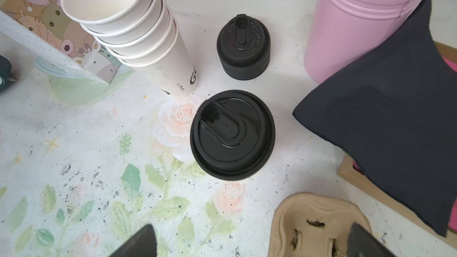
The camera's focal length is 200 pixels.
how wide would u say the black lid at pixel column 232, row 129 is
(in cm) Leave out the unit.
8

How far away from the viewer does the black lid at pixel column 232, row 129 sit? (in cm) Leave out the unit.
19

